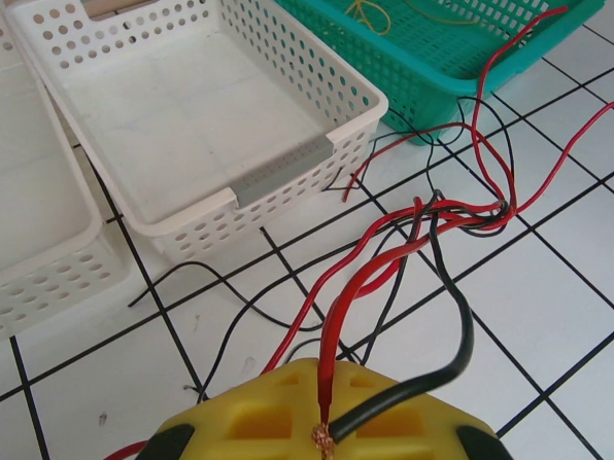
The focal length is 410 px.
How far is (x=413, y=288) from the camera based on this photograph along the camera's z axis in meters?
0.321

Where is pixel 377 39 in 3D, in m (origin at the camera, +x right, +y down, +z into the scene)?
(0.056, -0.152, 0.324)

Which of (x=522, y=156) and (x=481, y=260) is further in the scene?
(x=522, y=156)

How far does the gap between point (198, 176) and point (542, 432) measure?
13.14 inches

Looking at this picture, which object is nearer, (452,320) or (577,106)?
(452,320)

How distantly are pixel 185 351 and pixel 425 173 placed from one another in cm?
26.0

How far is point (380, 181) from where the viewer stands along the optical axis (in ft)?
1.233

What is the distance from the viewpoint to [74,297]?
0.296 m

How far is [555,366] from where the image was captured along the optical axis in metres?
0.290

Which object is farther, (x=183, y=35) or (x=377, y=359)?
(x=183, y=35)

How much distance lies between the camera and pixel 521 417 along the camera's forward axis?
0.894 feet

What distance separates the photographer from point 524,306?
314 mm

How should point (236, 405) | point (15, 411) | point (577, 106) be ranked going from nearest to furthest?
point (236, 405)
point (15, 411)
point (577, 106)

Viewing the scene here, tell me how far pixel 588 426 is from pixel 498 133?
27.2 cm

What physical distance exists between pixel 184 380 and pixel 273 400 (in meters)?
0.237

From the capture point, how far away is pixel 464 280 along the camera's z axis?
0.325m

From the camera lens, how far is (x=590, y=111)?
1.415ft

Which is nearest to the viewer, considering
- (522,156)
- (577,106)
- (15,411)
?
(15,411)

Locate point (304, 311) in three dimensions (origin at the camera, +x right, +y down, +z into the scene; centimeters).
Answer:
(-0.2, 5.8, 29.2)

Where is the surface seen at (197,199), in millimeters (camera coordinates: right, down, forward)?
(-96, -27, 360)

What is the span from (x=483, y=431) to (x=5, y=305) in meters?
0.294

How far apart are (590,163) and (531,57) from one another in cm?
14.7

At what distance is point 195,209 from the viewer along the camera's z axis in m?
0.261
